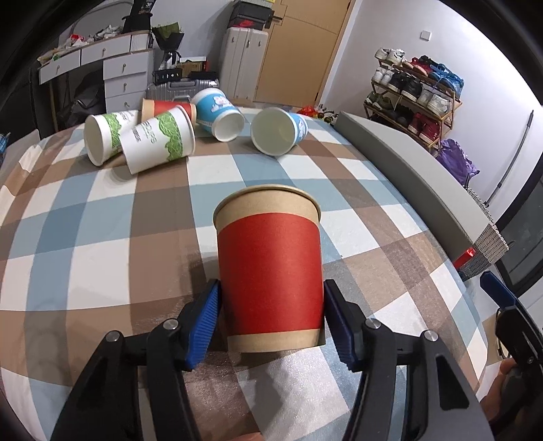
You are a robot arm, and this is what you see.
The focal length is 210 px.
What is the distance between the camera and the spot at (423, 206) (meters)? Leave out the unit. 0.296
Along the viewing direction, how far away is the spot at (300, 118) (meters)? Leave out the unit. 0.292
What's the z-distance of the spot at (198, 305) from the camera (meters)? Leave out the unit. 0.089
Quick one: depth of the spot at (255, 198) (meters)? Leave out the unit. 0.108
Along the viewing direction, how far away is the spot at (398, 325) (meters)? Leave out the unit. 0.158
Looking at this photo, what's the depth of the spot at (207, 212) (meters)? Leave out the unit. 0.193
